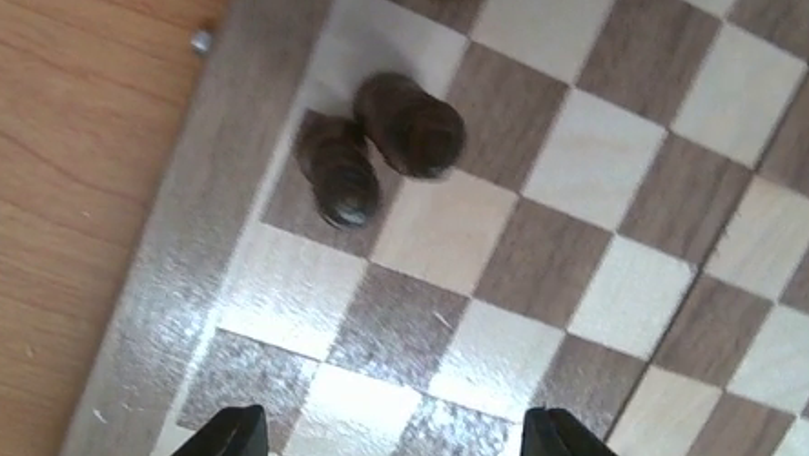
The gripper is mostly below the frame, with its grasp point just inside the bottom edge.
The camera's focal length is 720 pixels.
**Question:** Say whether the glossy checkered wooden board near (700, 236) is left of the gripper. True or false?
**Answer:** false

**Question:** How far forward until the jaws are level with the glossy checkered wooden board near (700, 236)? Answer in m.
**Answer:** About 0.102 m, forward only.

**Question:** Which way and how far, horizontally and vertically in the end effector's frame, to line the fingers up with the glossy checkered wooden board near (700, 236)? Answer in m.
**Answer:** The gripper should go 0.084 m right and 0.022 m down.

